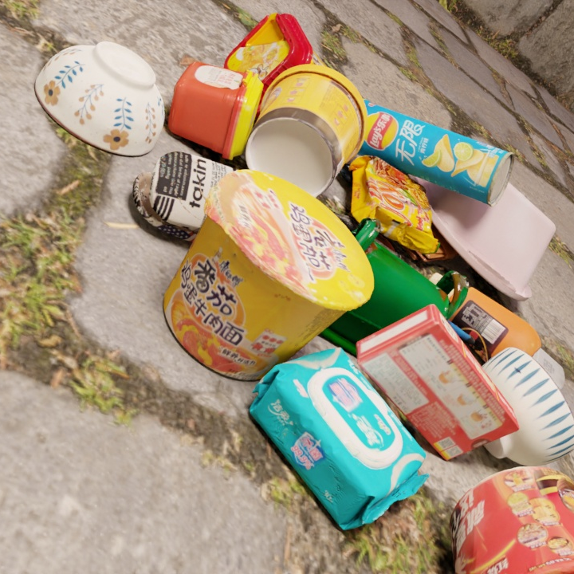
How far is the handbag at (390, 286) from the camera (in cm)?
66.5
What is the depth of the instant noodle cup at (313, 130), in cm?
76.5
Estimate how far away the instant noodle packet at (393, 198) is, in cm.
87.0
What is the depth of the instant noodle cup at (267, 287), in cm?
55.9
